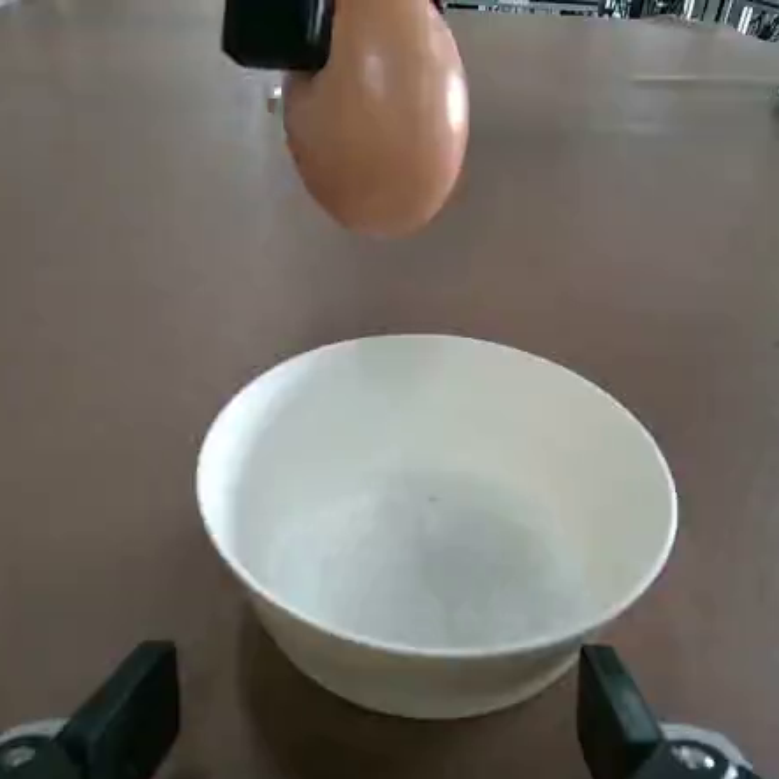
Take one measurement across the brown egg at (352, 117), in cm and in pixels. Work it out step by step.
Actual span: about 4.9 cm
Opposite edges: (283, 117), (466, 117)
Span in pixels = 466 - 283 = 183 px
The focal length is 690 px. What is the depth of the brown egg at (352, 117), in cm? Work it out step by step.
Distance = focal length * actual span / span in pixels = 690 * 4.9 / 183 = 18.5 cm
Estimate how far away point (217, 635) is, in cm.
18.5
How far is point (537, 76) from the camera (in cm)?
78.7
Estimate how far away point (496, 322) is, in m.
0.33
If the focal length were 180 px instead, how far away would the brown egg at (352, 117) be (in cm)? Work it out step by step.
Distance = focal length * actual span / span in pixels = 180 * 4.9 / 183 = 4.8 cm
